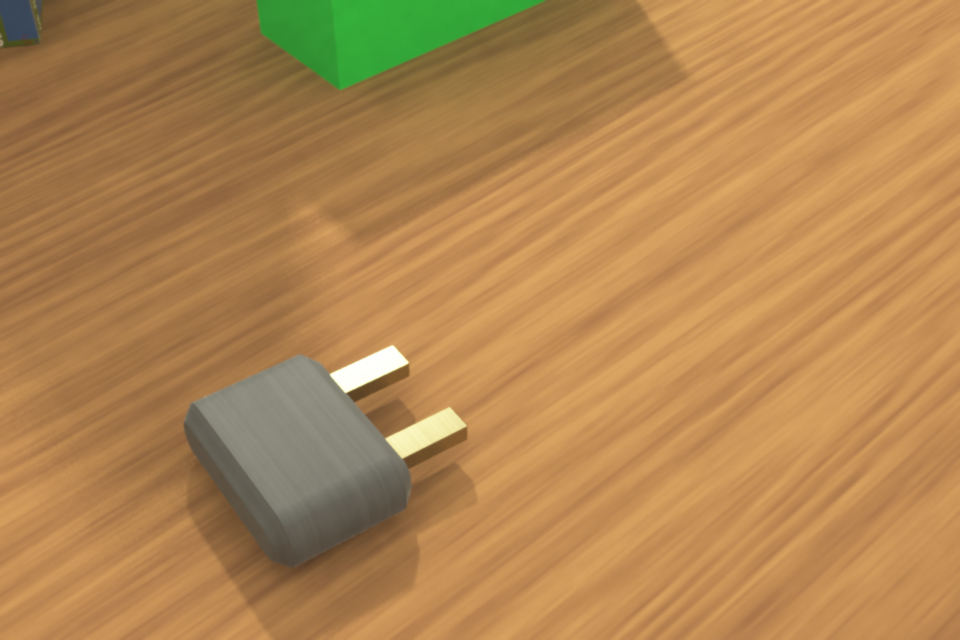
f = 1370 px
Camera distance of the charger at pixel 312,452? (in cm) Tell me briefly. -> 26.2 cm.
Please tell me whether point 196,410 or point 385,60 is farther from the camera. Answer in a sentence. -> The farther one is point 385,60.
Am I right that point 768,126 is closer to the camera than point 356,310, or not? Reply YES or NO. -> NO
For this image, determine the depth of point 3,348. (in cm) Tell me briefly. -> Looks like 30.5 cm.
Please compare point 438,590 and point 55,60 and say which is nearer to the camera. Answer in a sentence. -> I'd say point 438,590.
